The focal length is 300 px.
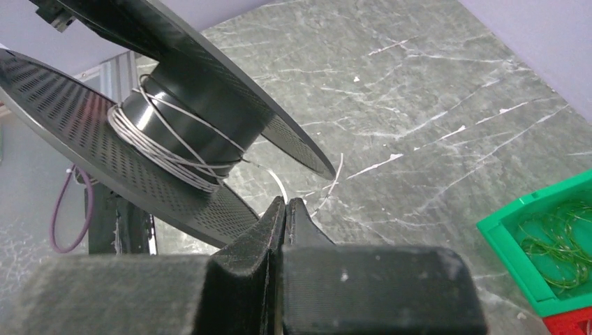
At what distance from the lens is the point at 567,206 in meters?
0.40

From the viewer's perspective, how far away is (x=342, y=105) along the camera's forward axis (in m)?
0.56

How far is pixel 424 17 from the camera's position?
0.62 meters

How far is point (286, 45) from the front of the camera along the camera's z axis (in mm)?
655

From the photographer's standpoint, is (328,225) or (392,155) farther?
(392,155)

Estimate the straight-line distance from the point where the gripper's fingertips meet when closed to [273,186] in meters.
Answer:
0.36

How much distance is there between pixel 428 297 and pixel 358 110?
1.759 feet

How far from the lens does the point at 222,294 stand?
1.58 inches

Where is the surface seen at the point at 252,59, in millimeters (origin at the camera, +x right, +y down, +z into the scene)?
(-107, -231, 655)

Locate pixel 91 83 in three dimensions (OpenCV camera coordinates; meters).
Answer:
(-0.500, -0.197, 0.714)

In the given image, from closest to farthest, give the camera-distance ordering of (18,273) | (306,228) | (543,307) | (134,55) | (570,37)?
(306,228), (543,307), (570,37), (18,273), (134,55)

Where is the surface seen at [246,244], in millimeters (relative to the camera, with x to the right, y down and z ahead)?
(-16, 23, 87)

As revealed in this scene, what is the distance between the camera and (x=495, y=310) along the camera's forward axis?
1.234 feet

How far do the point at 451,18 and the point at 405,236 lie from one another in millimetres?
458

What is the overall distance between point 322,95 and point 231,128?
41.0cm

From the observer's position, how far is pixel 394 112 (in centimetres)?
53.1

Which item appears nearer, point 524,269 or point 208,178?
point 208,178

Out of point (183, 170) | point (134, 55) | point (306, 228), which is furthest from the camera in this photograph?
point (134, 55)

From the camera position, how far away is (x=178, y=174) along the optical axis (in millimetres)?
184

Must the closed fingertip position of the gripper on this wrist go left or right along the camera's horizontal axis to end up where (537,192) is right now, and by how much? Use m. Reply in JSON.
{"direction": "right", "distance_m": 0.285}

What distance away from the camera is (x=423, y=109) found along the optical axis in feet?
1.71

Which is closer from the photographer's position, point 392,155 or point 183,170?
point 183,170

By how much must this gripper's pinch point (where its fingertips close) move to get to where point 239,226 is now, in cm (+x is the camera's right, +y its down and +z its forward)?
(-3.7, 2.3, 5.8)

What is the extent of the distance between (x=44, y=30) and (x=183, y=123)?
71.7 cm

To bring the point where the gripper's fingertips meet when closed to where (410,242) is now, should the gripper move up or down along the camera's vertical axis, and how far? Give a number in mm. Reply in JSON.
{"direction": "down", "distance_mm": 90}

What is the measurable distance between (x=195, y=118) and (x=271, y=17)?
61.5 cm

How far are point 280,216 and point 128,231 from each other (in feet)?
1.67
